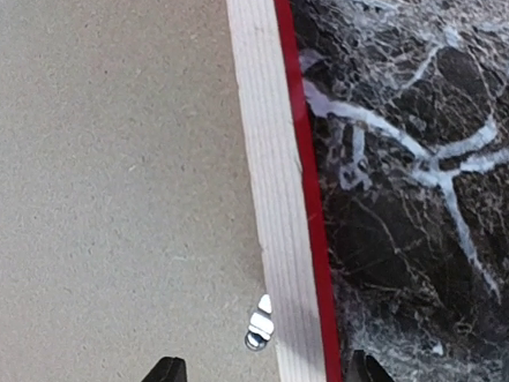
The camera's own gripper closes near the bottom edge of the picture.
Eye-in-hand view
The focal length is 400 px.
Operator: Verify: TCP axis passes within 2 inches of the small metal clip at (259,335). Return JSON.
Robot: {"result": true}
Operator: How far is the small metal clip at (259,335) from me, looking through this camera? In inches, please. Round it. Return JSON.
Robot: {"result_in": 5}
